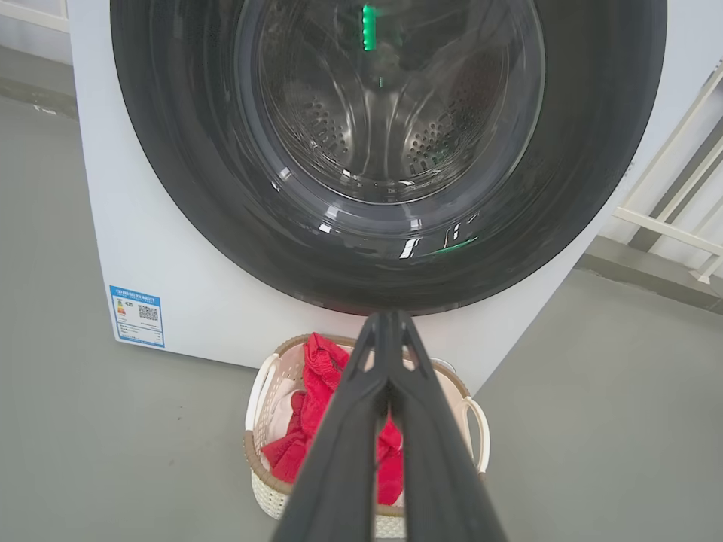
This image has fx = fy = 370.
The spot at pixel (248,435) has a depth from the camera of 44 centimetres.
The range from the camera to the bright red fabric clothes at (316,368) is 51 centimetres.
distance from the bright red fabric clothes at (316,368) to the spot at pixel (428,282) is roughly 20 centimetres
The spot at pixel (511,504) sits 57 centimetres from the camera.
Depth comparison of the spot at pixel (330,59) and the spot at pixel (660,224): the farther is the spot at pixel (660,224).
